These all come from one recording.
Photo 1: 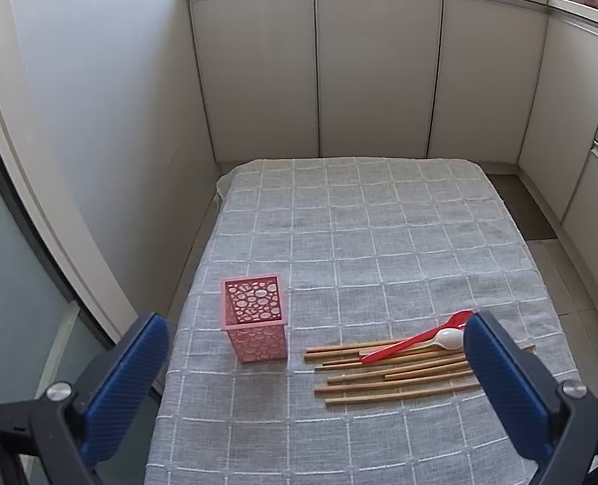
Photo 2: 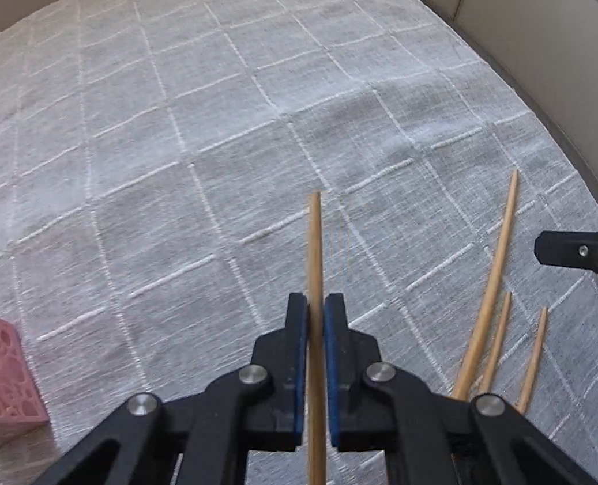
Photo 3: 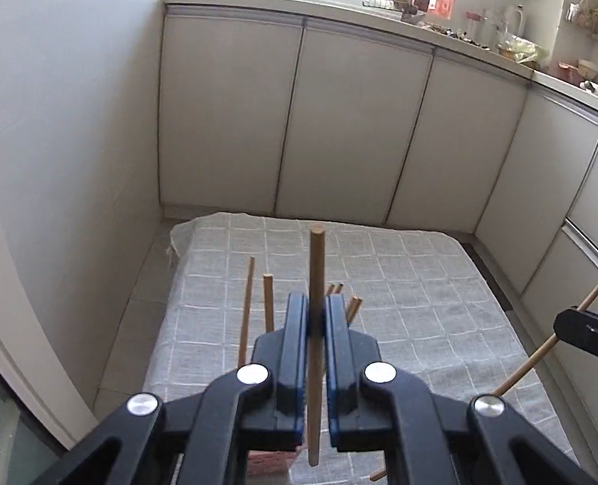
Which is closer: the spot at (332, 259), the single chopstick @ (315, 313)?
the single chopstick @ (315, 313)

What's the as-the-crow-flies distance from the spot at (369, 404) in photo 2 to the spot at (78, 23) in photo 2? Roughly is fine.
approx. 17 in

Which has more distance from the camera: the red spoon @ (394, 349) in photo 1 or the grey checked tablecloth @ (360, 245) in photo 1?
the grey checked tablecloth

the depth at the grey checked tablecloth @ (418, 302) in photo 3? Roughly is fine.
approx. 23 in

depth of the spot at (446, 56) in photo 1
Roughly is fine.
approx. 37 in

